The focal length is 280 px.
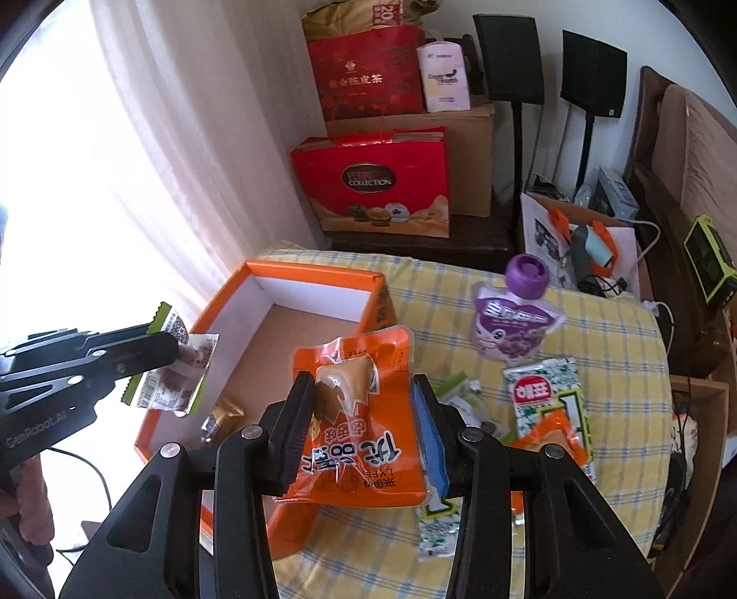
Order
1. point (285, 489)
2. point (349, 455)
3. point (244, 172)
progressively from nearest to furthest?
point (285, 489)
point (349, 455)
point (244, 172)

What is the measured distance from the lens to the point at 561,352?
0.23 m

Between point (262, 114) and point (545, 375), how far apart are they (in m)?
0.52

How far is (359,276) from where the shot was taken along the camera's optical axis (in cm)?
24.0

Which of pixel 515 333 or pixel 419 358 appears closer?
pixel 515 333

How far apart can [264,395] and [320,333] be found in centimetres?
9.1

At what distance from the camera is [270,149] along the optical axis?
414 millimetres

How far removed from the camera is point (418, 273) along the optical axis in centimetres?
32.4

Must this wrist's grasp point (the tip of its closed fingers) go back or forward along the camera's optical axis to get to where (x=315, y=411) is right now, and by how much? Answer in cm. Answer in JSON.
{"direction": "back", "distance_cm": 1.9}

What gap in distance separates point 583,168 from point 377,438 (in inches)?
37.20

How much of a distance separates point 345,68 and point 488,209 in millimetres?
455

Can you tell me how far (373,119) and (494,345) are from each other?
0.52 meters

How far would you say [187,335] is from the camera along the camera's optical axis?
0.14m

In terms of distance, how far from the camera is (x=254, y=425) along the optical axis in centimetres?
7.8

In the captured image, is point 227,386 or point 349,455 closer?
point 349,455

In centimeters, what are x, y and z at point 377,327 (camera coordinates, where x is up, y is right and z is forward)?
(-1.8, 1.3, 23.3)

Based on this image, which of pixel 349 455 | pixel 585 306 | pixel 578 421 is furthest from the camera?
pixel 585 306

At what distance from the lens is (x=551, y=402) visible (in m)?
0.19

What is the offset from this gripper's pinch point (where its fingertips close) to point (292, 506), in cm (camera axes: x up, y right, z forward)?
(-9.3, -4.6, 1.7)

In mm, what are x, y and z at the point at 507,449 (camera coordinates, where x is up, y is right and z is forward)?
(-43, 44, 70)

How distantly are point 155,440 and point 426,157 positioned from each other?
1.908 feet

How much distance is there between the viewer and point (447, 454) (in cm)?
7.0

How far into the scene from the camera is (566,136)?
1.935ft

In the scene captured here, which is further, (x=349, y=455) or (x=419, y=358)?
(x=419, y=358)

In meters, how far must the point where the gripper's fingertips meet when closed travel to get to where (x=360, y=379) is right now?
0.02

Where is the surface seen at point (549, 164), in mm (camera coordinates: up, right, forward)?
(469, 621, 700)

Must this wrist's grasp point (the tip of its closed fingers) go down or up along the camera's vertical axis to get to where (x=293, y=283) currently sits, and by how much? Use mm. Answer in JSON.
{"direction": "up", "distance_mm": 60}
